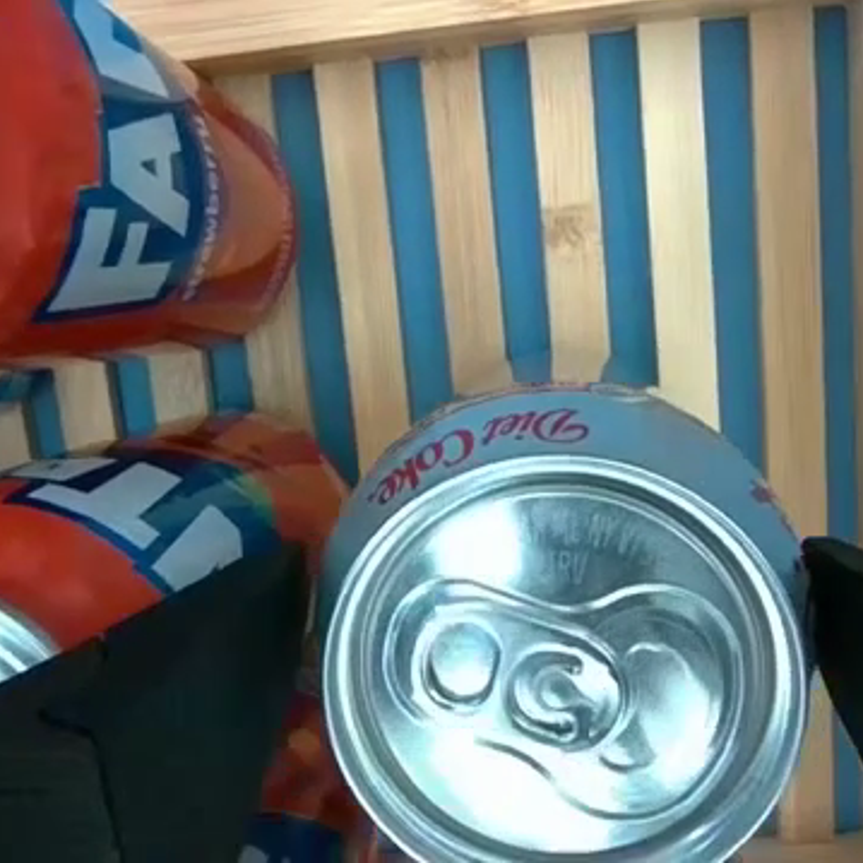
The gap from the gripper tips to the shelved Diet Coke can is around 1.9 cm.
